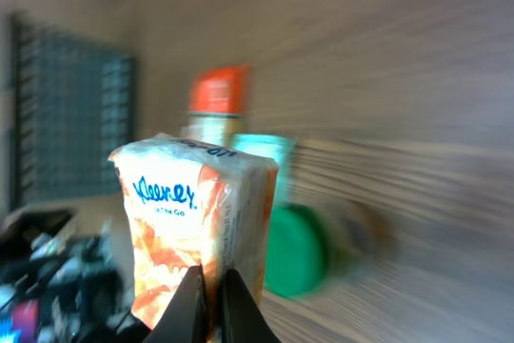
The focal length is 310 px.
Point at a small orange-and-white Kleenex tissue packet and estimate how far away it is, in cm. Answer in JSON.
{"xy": [199, 186], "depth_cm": 8.7}
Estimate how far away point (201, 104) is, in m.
0.433
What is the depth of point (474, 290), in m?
0.193
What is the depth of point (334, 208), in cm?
28.5
